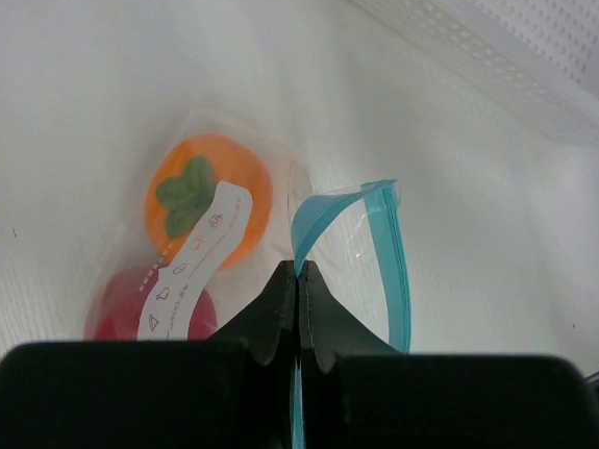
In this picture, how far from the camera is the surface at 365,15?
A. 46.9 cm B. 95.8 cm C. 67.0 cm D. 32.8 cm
D
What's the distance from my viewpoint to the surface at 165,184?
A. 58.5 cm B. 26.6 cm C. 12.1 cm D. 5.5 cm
B
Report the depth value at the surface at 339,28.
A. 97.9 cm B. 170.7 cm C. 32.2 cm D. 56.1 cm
C
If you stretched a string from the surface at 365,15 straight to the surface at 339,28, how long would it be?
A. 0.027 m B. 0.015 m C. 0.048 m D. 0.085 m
A
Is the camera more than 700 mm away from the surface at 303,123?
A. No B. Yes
A
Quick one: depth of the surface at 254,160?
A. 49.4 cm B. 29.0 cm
B
